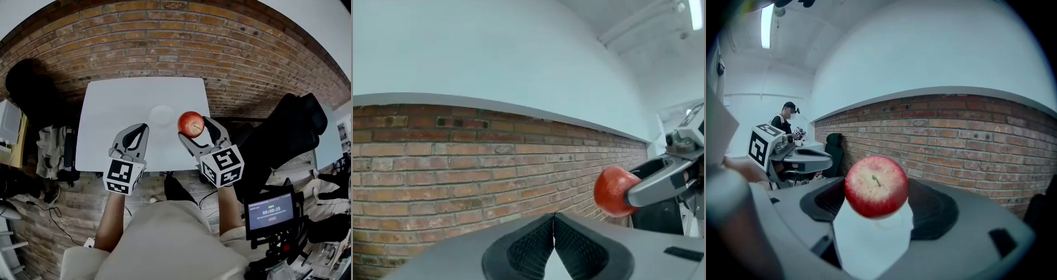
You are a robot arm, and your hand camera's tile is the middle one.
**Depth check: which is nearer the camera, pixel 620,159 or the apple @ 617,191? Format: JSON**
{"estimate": "apple @ 617,191"}

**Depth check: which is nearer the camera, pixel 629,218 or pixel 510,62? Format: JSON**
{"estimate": "pixel 510,62"}

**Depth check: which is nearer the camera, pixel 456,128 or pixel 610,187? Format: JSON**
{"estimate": "pixel 610,187"}

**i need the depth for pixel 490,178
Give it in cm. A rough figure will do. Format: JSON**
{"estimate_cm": 54}

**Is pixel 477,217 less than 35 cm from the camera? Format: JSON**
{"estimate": false}

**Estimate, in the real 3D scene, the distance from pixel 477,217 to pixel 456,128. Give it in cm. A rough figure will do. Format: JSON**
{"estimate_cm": 39}

